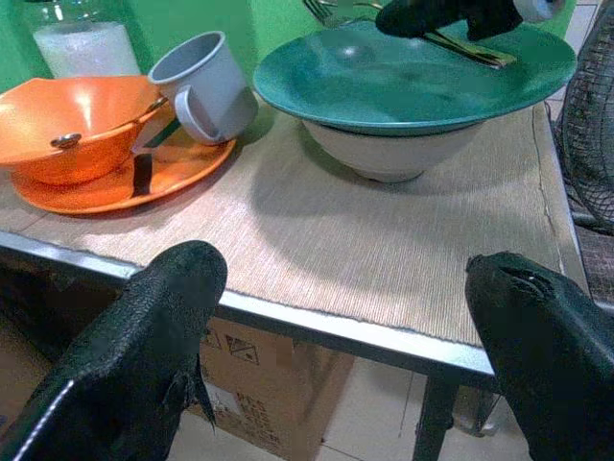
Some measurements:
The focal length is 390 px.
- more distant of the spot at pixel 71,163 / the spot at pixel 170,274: the spot at pixel 71,163
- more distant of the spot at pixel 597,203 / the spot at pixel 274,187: the spot at pixel 597,203
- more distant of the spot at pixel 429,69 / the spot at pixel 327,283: the spot at pixel 429,69
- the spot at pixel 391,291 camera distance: 8.8 in
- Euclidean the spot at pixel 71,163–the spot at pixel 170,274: 10.8 in
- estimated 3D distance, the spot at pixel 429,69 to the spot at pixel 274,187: 6.3 in
